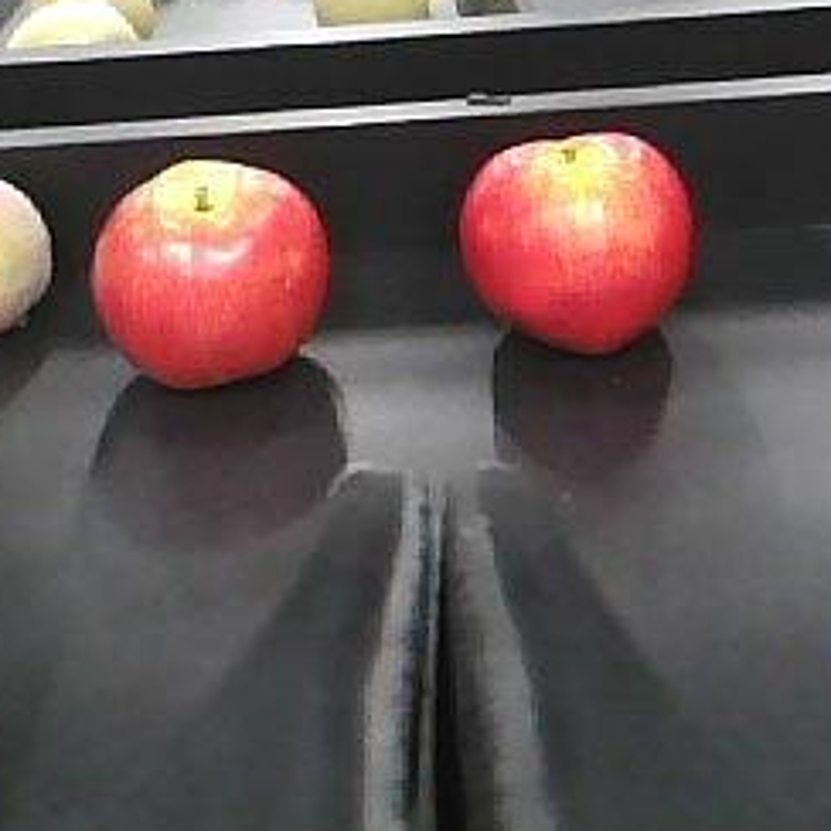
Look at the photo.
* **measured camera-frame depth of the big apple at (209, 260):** 26.4 in
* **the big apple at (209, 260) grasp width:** 3.8 in
